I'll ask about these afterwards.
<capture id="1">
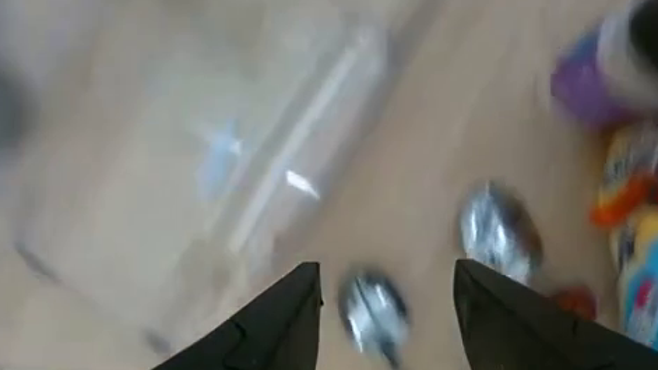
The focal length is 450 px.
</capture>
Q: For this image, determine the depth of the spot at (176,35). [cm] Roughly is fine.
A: 27 cm
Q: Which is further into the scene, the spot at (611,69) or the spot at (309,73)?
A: the spot at (309,73)
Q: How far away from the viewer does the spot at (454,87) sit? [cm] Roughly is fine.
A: 26 cm
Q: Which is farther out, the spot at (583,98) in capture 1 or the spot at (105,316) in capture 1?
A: the spot at (105,316) in capture 1
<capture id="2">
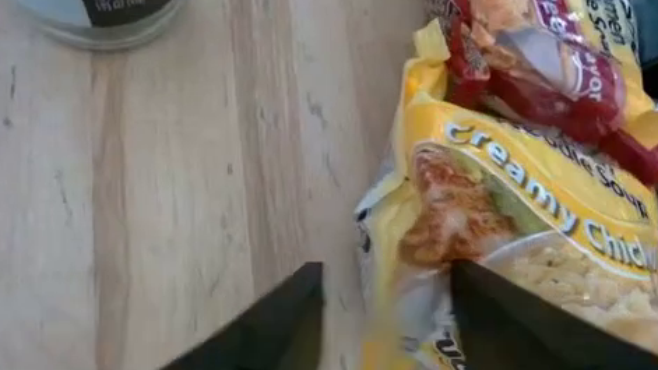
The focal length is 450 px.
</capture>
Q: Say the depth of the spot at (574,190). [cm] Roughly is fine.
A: 13 cm
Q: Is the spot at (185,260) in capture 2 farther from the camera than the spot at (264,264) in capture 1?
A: nope
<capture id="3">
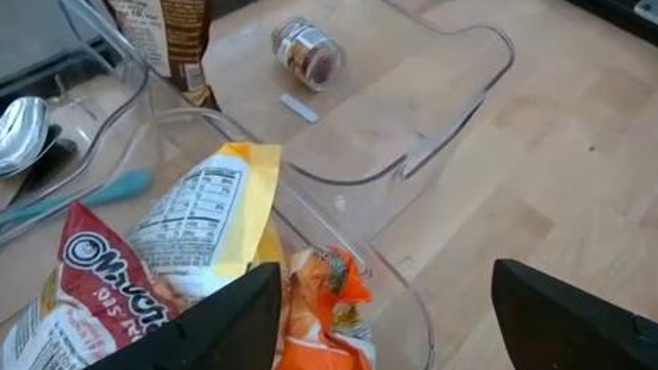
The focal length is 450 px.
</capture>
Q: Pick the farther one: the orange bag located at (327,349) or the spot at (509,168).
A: the spot at (509,168)
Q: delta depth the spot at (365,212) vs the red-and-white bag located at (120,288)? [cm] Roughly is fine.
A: 16 cm
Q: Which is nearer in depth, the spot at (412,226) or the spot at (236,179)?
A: the spot at (236,179)
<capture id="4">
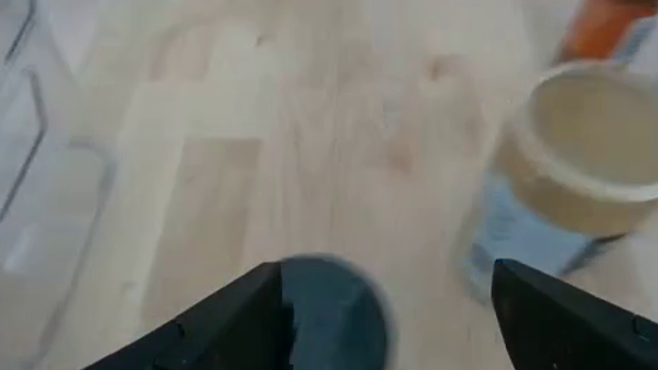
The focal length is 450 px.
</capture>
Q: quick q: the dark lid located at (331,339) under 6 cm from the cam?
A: nope
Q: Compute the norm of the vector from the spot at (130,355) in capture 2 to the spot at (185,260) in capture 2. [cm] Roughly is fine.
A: 3 cm
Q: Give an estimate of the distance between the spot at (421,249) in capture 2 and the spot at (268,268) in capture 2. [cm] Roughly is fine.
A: 6 cm
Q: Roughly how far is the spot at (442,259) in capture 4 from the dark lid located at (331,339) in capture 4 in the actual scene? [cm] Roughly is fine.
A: 15 cm
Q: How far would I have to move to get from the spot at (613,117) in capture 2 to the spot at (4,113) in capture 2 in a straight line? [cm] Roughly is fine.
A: 20 cm
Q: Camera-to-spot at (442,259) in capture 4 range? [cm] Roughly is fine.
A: 24 cm
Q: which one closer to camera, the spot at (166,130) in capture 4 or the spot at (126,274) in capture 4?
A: the spot at (126,274) in capture 4
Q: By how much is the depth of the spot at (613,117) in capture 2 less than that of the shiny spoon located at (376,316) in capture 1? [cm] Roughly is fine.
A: 10 cm
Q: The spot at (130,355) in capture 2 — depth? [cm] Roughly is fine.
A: 13 cm
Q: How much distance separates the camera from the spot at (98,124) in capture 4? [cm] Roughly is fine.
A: 30 cm
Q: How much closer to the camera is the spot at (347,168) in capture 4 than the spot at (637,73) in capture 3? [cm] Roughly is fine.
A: 16 cm
